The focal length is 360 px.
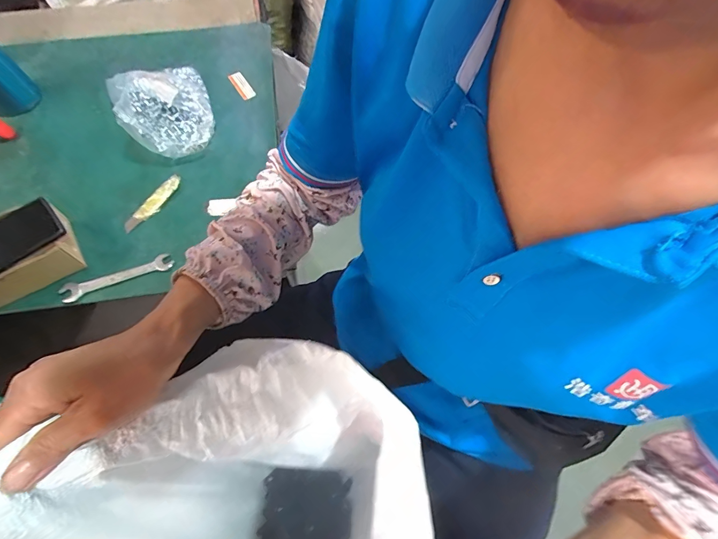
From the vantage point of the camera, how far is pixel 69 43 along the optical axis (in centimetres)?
78.1

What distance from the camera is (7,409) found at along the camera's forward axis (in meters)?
0.20

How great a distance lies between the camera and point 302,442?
0.42m

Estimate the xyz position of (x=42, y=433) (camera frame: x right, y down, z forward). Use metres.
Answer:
(-0.189, 0.098, 0.216)

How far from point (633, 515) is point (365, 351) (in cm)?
29.7

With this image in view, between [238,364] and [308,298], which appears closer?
[238,364]

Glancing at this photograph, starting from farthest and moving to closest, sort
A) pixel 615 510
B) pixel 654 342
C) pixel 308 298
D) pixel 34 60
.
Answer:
pixel 34 60 > pixel 308 298 > pixel 615 510 > pixel 654 342

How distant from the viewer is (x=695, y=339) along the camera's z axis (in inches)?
7.08

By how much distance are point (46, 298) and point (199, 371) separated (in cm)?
31.6

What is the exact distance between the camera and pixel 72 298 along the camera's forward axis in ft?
1.52

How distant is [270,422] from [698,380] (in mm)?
314

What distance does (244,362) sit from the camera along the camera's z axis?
0.31m

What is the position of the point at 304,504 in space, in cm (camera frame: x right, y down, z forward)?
(-12.6, 54.0, 83.2)

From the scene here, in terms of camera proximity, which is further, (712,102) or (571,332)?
(571,332)

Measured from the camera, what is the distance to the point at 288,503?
828mm

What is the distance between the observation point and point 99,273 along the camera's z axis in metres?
0.48

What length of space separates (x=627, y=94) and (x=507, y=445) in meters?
0.36

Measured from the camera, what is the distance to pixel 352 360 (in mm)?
327

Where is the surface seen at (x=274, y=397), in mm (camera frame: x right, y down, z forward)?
(-78, 118, 335)

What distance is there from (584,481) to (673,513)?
241 mm

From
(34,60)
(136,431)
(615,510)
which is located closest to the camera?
(136,431)

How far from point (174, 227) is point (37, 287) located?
0.587ft

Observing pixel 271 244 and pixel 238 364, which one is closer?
pixel 238 364
